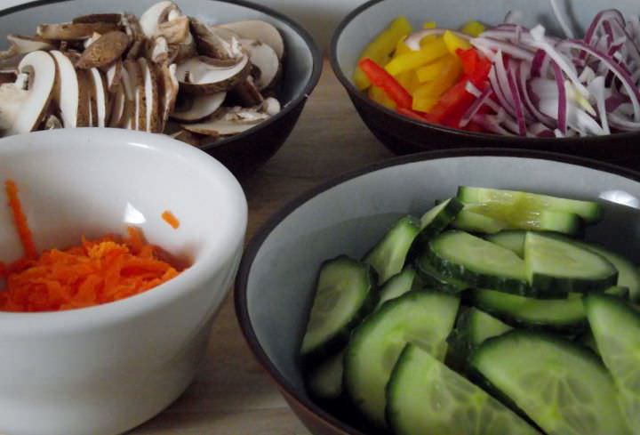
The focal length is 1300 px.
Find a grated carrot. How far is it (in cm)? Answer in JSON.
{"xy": [20, 220], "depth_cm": 39.9}
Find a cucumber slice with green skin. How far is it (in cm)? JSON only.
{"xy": [527, 204], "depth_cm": 40.7}
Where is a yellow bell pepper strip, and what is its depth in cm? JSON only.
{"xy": [382, 48], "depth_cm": 53.3}
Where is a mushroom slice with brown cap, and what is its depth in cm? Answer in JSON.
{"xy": [228, 123], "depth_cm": 47.3}
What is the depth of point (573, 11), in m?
0.548
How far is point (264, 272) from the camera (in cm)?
38.2
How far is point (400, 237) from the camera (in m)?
0.393
